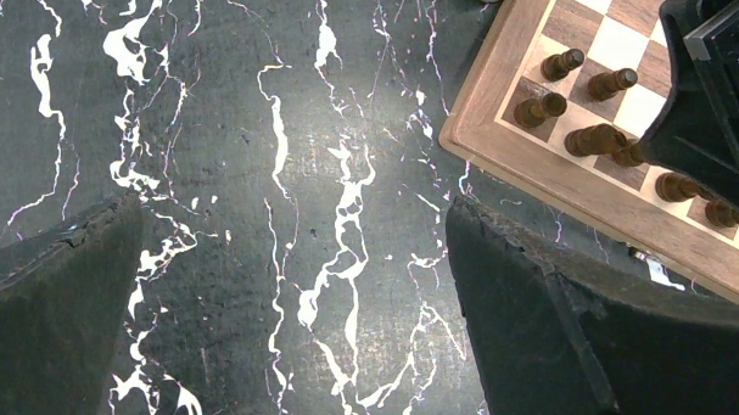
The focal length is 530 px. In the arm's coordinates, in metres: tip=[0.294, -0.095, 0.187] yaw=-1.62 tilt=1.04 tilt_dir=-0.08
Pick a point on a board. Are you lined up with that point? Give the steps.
Board: pixel (514, 144)
Spot straight below the gripper: (281, 217)
Error right in the picture ≈ 0.135 m
Error up in the picture ≈ 0.043 m
Picture right, in the arm's axes = (cos(yaw), sin(yaw)) = (cos(-1.62), sin(-1.62)) = (-0.049, -0.999)
Picture up, in the arm's axes = (-sin(yaw), cos(yaw)) = (0.999, -0.049)
Move = error right × picture right + error up × picture up = 0.135 × (-0.049, -0.999) + 0.043 × (0.999, -0.049) = (0.036, -0.137) m
Goal = tip + move = (0.294, -0.095) + (0.036, -0.137) = (0.330, -0.232) m
Distance to move = √(0.036² + (-0.137)²) = 0.142 m
Lined up (within 0.02 m)? 0.142 ≥ 0.02, so no
